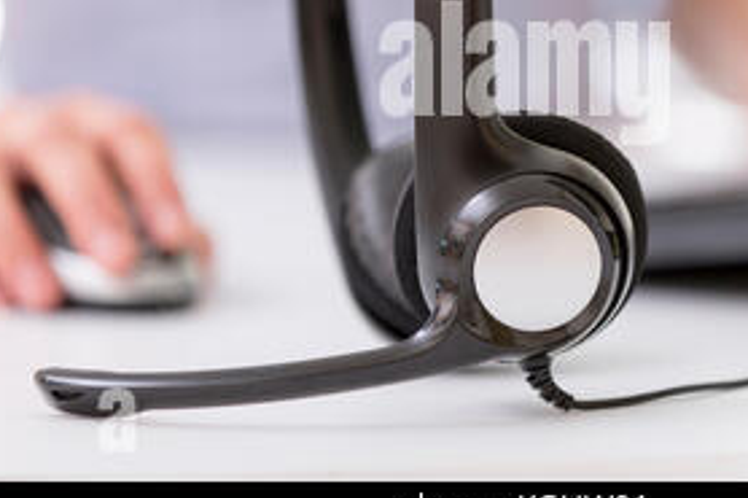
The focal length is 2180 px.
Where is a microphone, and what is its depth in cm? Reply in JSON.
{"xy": [273, 378], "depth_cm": 59.6}
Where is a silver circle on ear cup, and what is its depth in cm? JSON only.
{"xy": [536, 267], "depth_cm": 60.2}
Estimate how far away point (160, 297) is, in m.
0.728
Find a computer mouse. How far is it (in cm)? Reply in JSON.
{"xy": [108, 286], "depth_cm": 72.1}
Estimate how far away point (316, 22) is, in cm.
71.0
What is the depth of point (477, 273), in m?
0.591
